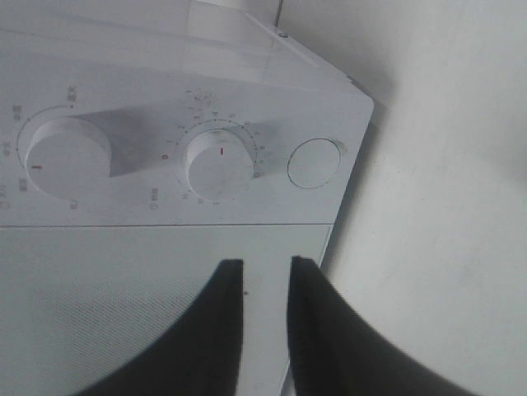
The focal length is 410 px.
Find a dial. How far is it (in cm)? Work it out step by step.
Location: (68, 158)
Edge pixels: (57, 196), (83, 119)
Size in the image = sqrt((83 - 57)**2 + (196 - 119)**2) = 81 px
Actual size ~ 3.9 cm
Distance = focal length * actual size / size in the image = 410 * 3.9 / 81 = 19.7 cm
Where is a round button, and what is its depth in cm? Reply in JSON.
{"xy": [314, 164], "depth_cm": 25.7}
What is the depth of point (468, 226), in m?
0.200
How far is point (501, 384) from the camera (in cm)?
18.1
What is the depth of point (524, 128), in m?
0.174
